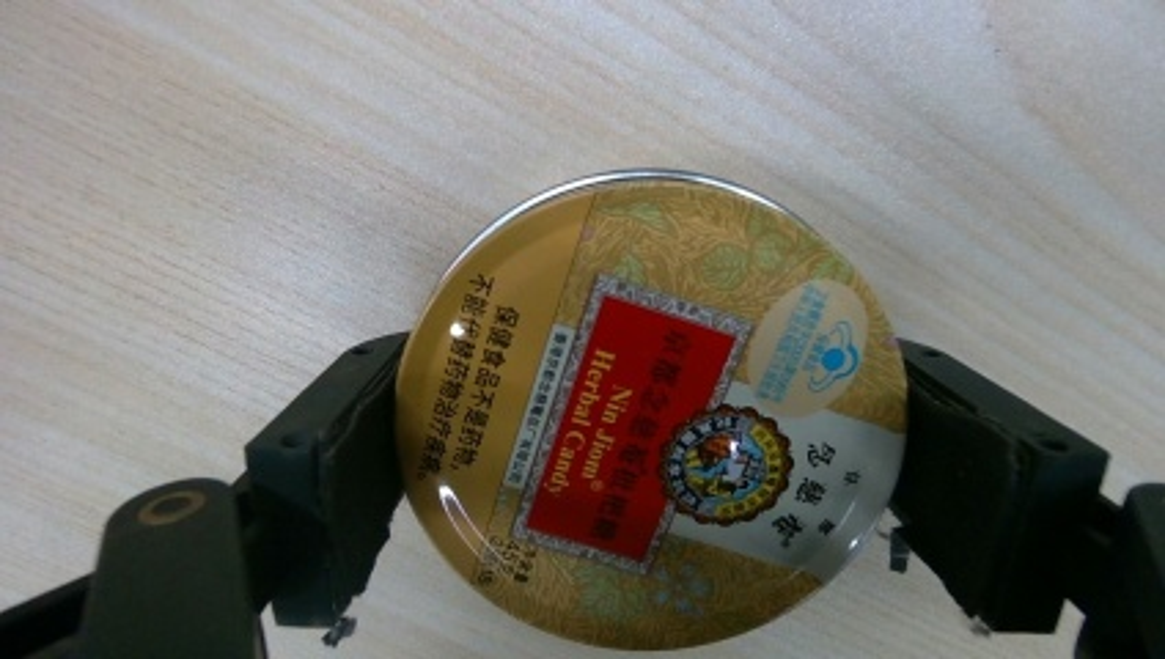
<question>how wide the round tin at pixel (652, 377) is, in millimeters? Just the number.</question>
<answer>60</answer>
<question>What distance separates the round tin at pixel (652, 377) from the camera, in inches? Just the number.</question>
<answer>2.7</answer>
